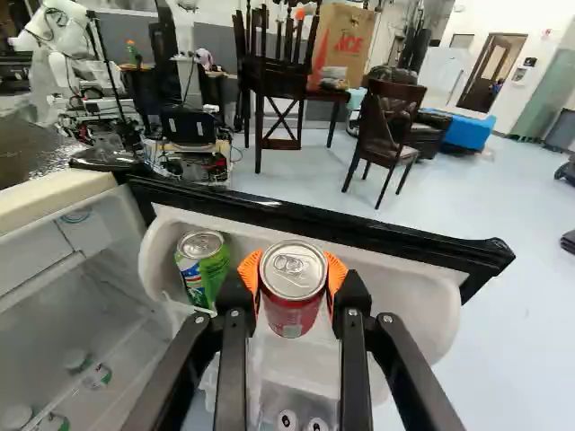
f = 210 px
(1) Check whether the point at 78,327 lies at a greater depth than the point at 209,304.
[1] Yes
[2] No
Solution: [1] Yes
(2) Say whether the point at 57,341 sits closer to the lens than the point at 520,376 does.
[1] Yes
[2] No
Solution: [1] Yes
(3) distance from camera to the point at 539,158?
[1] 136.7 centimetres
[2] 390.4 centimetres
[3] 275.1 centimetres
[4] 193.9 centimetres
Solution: [2] 390.4 centimetres
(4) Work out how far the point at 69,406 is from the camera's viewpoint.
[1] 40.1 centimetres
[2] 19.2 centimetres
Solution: [1] 40.1 centimetres
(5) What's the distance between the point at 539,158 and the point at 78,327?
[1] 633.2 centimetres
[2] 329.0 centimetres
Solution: [1] 633.2 centimetres
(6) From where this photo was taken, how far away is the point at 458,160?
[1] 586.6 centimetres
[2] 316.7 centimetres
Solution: [2] 316.7 centimetres
